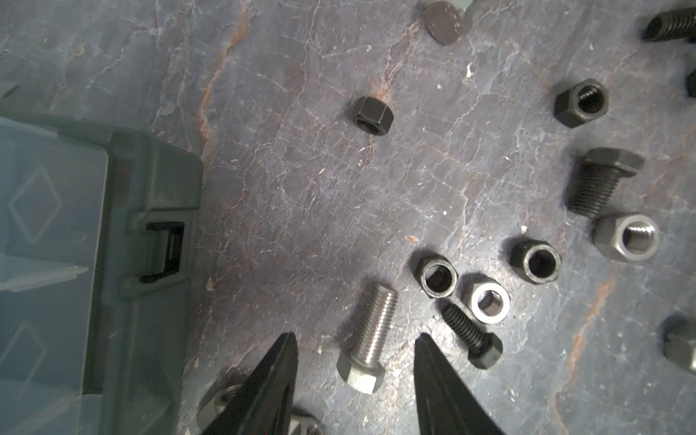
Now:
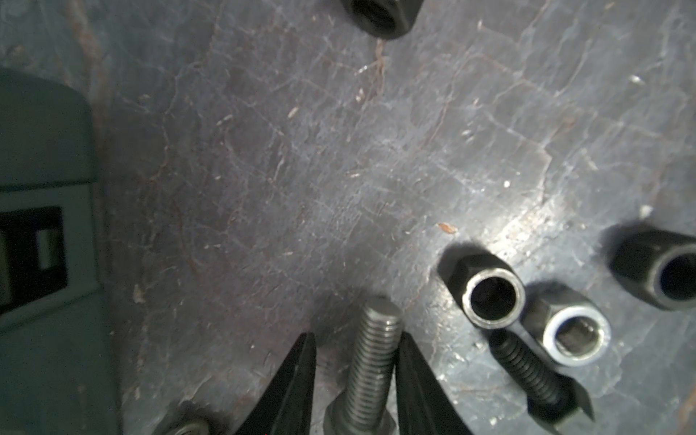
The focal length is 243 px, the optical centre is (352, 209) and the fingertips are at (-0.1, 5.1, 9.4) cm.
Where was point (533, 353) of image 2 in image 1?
[465, 315]
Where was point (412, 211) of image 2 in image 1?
[391, 229]
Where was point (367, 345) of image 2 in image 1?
[375, 308]
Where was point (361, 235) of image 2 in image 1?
[360, 243]
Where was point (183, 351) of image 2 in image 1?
[236, 327]
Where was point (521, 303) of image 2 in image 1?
[456, 282]
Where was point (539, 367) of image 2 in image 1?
[469, 324]
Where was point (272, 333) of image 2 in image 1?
[300, 311]
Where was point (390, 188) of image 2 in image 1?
[378, 215]
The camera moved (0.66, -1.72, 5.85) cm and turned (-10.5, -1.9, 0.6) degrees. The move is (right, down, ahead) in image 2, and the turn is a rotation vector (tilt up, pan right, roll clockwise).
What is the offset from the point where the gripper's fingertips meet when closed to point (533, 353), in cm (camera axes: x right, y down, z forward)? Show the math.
Same point in image 1: (465, 315)
Lens distortion: small
Without the rotation = (465, 315) rotated by (10.5, 1.9, -0.6) degrees = (469, 265)
Disparity in y = 265 - 353 = -88 px
Pixels from centre = 265 - 209 = 56 px
Depth = (focal length * move down - pixels from centre * move ahead) / disparity = (243 * (-1.72) - 56 * 5.85) / (-88) = (-417.96 - 327.6) / (-88) = -745.56 / (-88) = 8.5 cm
Right of the camera: about 6.3 cm
Down from the camera: about 4.7 cm
From the fingertips = (right, down, depth) - fingertips = (6.3, 4.7, 8.5) - (-0.1, 5.1, 9.4) = (6.4, -0.4, -0.9) cm
If I closed now, would that point be between the fingertips? no
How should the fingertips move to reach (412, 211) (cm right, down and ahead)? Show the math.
Same point in image 1: (391, 229)
Lens distortion: small, but non-square pixels can throw off triangulation
Depth: about 8.9 cm
Right of the camera = (x - centre x) * depth / focal length = (412 - 352) * 8.9 / 243 = 2.2 cm
Down from the camera = (y - centre y) * depth / focal length = (211 - 209) * 8.9 / 243 = 0.1 cm
From the fingertips = (right, down, depth) - fingertips = (2.2, 0.1, 8.9) - (-0.1, 5.1, 9.4) = (2.3, -5.0, -0.5) cm
If I closed now, would that point be between the fingertips? no
